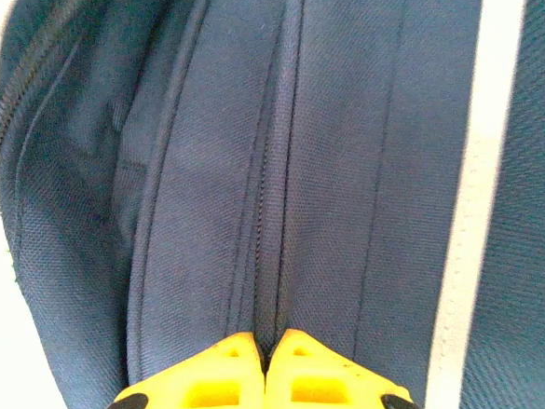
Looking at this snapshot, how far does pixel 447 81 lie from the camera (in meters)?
0.11

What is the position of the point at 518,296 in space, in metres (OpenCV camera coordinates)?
(0.067, 0.025, 0.100)

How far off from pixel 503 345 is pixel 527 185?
44mm

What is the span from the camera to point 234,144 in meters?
0.11

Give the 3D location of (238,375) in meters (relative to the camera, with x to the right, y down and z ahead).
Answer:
(-0.007, 0.033, 0.069)

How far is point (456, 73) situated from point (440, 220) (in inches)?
1.70

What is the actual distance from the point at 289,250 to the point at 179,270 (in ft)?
0.12

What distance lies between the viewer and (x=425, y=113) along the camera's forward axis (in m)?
0.11

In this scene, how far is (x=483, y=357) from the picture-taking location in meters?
0.10

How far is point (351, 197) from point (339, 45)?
0.04m

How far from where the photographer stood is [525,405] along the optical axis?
0.10 meters

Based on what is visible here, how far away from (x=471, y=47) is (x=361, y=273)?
0.239ft

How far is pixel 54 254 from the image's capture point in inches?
4.21

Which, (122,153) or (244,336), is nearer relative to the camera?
(244,336)

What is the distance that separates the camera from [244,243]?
108 millimetres

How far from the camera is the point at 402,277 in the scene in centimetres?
10.7

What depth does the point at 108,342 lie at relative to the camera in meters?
0.12

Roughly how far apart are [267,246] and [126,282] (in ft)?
0.18

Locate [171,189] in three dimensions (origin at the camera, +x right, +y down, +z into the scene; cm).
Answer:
(-3.1, -0.5, 11.2)
